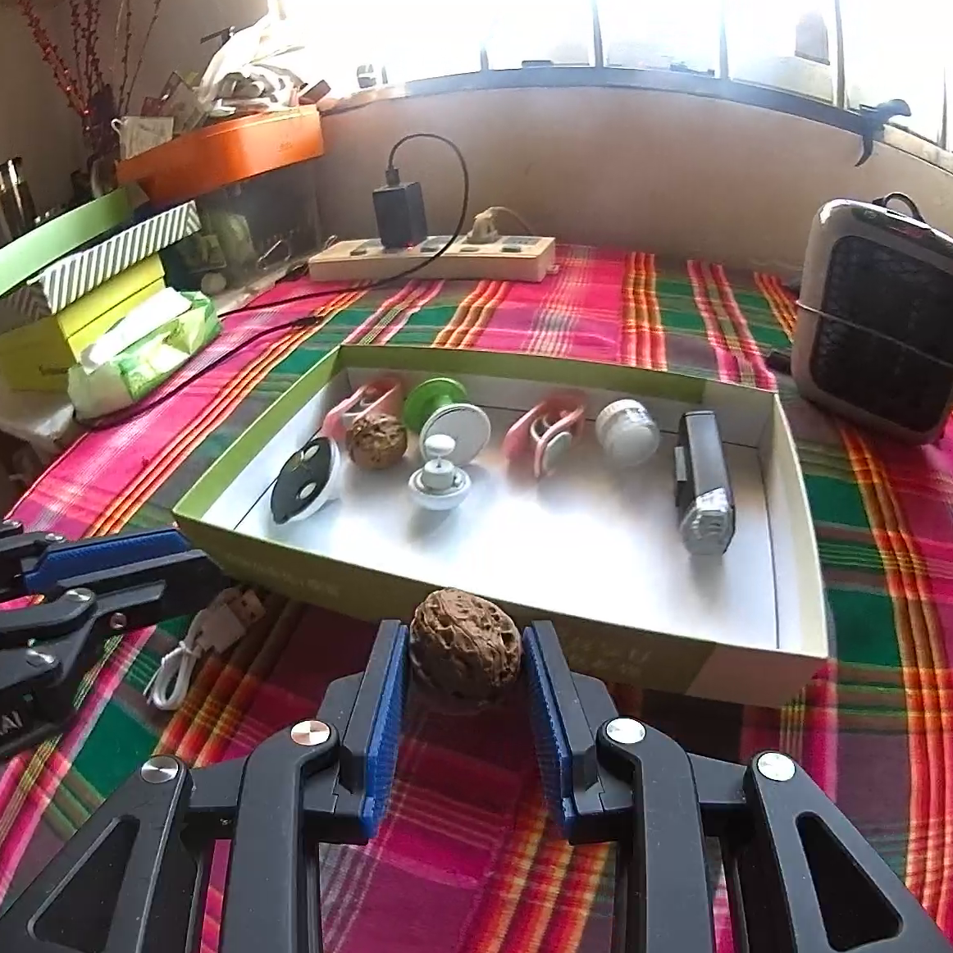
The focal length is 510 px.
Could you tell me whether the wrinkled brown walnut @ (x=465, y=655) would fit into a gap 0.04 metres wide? Yep
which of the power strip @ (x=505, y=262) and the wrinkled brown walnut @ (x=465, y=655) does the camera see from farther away power strip
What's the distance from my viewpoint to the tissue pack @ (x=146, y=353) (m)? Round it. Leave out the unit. 0.33
